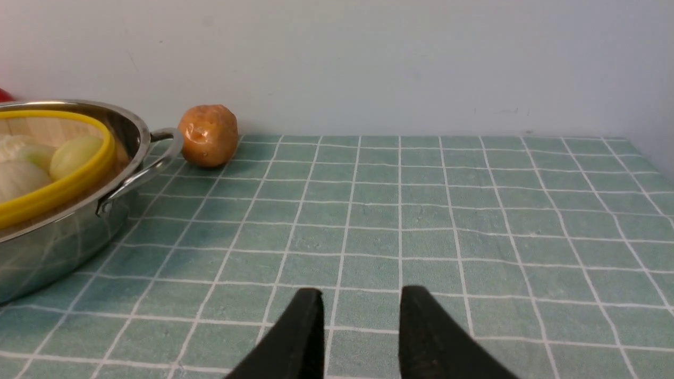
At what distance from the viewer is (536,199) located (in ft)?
1.482

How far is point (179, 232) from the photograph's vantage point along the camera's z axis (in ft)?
1.415

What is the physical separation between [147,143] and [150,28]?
187 mm

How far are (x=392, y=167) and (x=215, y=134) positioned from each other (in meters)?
0.188

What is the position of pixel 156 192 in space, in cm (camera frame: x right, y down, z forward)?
(-18.3, 0.3, 49.4)

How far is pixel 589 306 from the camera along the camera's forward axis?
1.094 ft

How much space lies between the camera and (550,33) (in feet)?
1.645

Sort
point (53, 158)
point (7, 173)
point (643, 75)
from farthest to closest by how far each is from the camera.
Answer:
point (643, 75) → point (53, 158) → point (7, 173)

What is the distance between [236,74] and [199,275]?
269 mm

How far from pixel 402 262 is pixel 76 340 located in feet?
0.781

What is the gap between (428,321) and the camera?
9.1 centimetres

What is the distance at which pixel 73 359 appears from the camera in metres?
0.316

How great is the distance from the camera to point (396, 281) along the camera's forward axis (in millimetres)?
365

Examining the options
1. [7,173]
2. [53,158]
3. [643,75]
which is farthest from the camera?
[643,75]

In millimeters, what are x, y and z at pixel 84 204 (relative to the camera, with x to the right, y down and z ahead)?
(-178, 11, 345)

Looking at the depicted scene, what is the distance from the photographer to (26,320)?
346 mm

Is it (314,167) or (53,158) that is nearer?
(53,158)

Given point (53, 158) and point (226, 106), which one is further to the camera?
point (226, 106)

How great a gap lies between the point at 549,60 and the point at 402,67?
15.7 cm

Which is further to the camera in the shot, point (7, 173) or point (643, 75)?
point (643, 75)

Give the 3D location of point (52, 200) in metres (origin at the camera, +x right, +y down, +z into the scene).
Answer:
(-0.202, 0.008, 0.347)

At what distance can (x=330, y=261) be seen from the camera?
1.274 feet

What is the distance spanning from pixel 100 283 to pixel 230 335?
0.408ft
